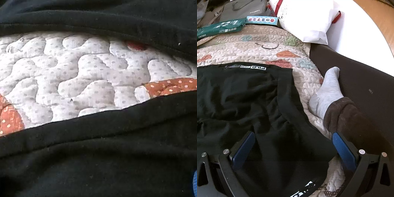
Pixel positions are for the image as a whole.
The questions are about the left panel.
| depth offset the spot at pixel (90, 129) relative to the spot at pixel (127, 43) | -5.0 cm |
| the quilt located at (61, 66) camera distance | 15.3 cm |
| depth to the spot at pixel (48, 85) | 14.3 cm |
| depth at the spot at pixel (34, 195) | 9.6 cm |
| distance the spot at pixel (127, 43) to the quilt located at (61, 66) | 5.3 cm |
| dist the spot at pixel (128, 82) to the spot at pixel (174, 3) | 11.0 cm |
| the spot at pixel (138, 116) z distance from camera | 12.1 cm |
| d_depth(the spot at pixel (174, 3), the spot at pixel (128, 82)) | 5.3 cm |
